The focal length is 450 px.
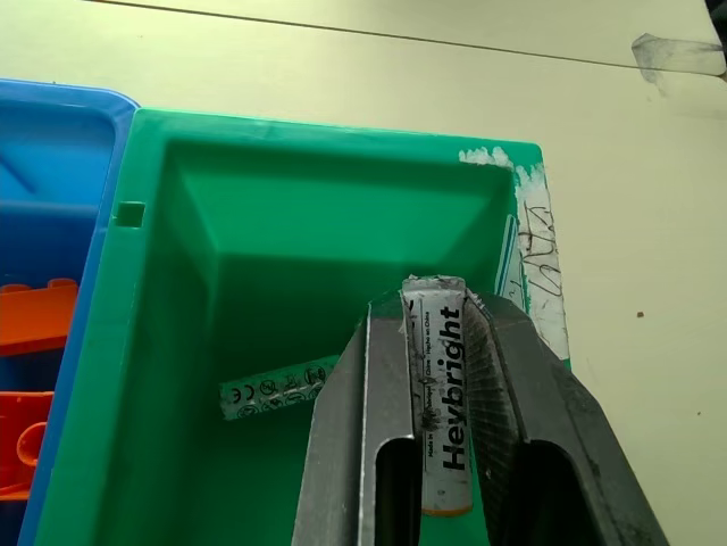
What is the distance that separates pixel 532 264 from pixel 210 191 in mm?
92

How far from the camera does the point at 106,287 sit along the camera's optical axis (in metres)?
0.100

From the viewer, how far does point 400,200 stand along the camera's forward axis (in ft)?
0.448

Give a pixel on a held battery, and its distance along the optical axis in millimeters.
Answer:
(434, 388), 87 millimeters

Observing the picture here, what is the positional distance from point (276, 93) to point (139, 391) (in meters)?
0.163

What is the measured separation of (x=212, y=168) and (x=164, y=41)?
0.139 meters

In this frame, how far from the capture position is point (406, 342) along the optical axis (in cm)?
7.2

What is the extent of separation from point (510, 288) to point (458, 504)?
0.199 ft

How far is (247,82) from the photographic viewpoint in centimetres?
21.7

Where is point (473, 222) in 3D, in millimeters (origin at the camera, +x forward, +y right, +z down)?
(142, 37, -16)

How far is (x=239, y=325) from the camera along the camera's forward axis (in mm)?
160

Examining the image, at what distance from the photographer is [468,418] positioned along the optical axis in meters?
0.084

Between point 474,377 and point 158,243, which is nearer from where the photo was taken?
point 474,377

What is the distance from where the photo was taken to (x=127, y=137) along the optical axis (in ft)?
0.361

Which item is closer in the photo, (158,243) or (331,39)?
(158,243)

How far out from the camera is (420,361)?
89 millimetres

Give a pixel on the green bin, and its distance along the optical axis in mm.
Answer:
[172,148], 114 mm

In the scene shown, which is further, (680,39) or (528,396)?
(680,39)

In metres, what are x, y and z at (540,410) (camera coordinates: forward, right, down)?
(0.061, 0.025, 0.019)
